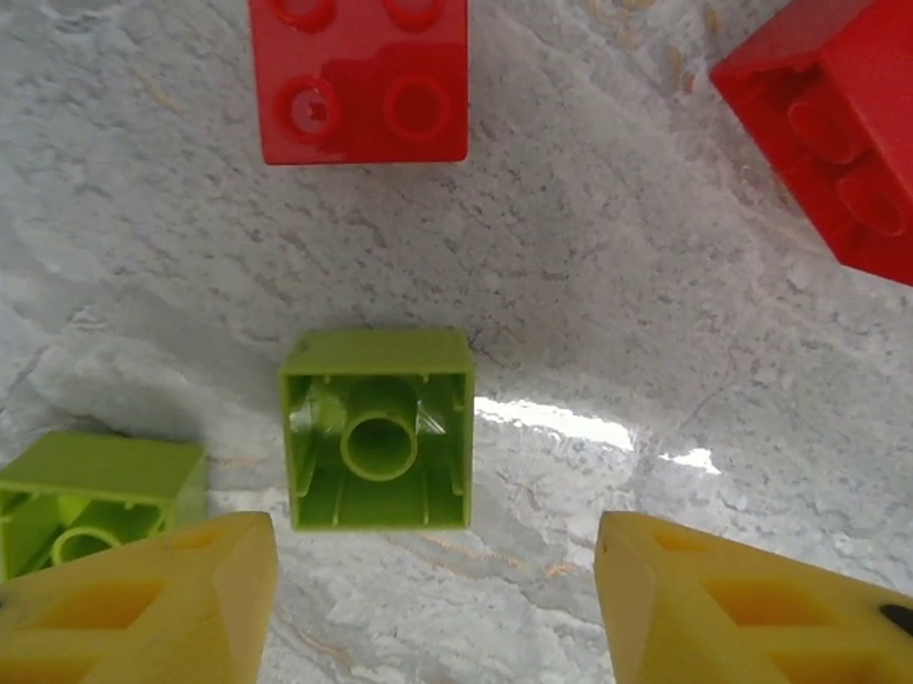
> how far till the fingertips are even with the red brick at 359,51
0.03 m or so.
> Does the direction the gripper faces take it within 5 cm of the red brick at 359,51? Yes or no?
No
